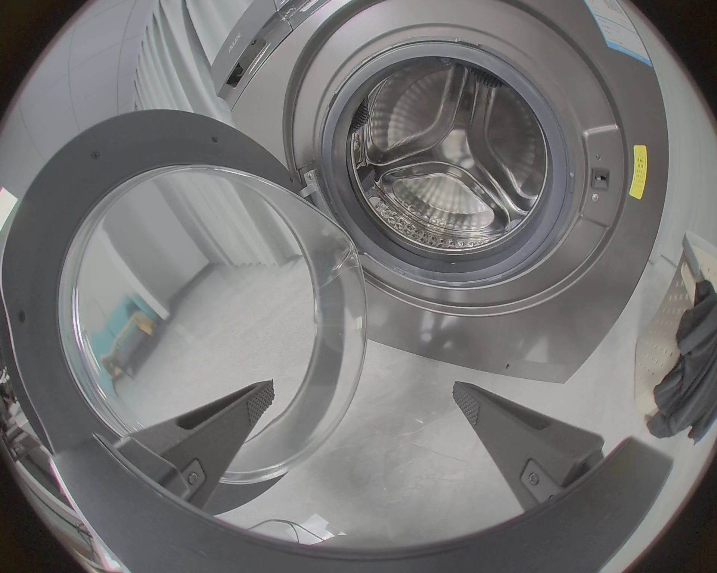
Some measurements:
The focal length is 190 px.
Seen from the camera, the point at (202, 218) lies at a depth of 156.6 centimeters.
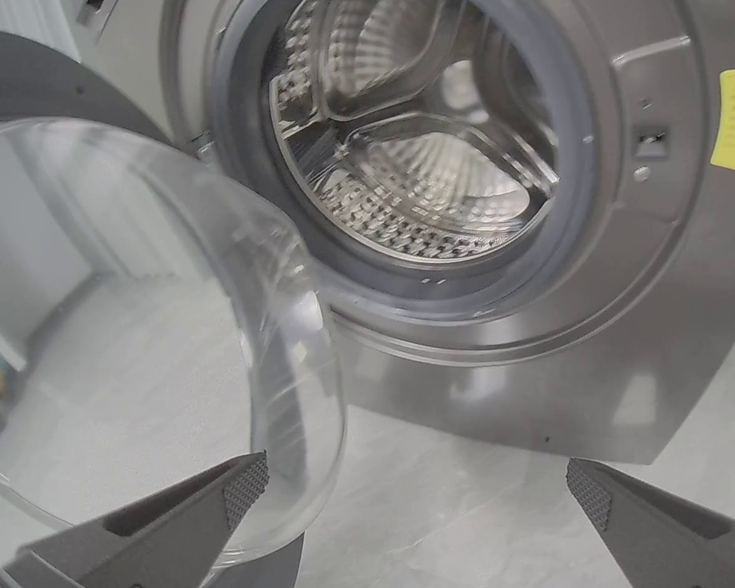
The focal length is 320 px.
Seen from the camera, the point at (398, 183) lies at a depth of 54.4 centimeters.
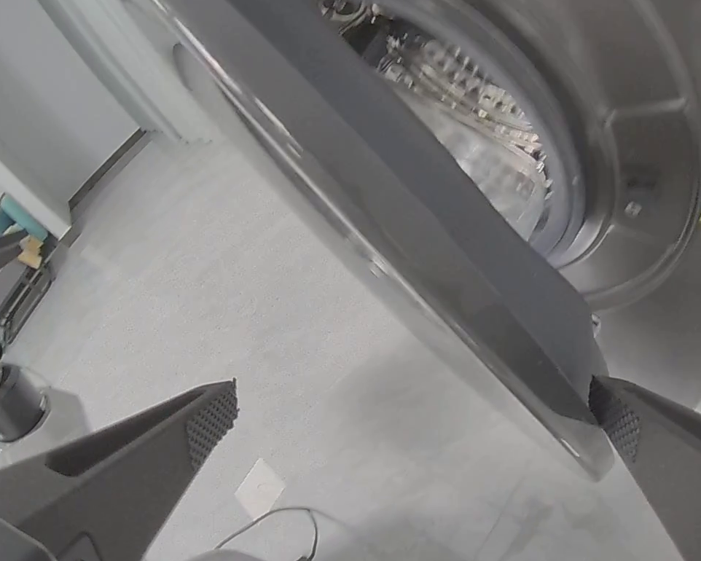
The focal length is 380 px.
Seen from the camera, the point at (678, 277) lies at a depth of 18.7 centimeters.
